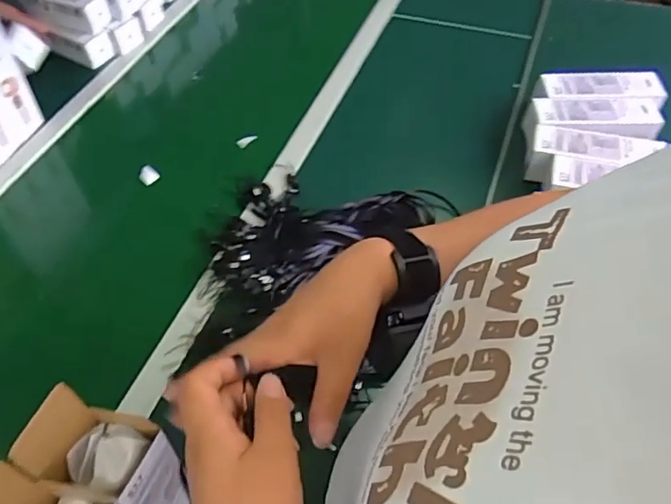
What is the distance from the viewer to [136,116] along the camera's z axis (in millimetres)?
1327

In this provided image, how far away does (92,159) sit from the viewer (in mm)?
1306

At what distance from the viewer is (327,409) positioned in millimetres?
336

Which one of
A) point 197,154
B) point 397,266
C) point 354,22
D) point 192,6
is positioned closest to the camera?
point 397,266

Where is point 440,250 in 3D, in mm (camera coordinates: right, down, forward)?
(72, -1, 390)

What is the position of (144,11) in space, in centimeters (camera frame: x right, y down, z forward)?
(-42.2, -53.1, 115.4)

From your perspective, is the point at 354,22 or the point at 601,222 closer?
the point at 601,222

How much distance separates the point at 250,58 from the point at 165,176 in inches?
19.71

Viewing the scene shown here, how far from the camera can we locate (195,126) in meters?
1.495

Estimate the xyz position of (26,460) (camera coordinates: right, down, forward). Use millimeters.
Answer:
(-230, 155, 383)

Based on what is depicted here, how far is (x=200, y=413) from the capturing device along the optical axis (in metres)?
0.289

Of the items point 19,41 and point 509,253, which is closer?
point 509,253

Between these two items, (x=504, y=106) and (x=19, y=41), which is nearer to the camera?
(x=19, y=41)

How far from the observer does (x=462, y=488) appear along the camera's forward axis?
0.205 m

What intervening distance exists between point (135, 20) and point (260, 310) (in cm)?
77.2

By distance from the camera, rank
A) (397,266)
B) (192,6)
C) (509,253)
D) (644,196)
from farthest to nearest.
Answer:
1. (192,6)
2. (397,266)
3. (509,253)
4. (644,196)

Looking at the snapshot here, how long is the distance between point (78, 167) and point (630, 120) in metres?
1.162

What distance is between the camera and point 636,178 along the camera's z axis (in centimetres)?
26.7

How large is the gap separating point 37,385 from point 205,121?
851 millimetres

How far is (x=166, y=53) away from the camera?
50.66 inches

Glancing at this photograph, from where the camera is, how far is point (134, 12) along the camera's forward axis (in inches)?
44.44

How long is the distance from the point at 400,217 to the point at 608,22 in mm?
955

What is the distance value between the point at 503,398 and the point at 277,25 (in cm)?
171.7
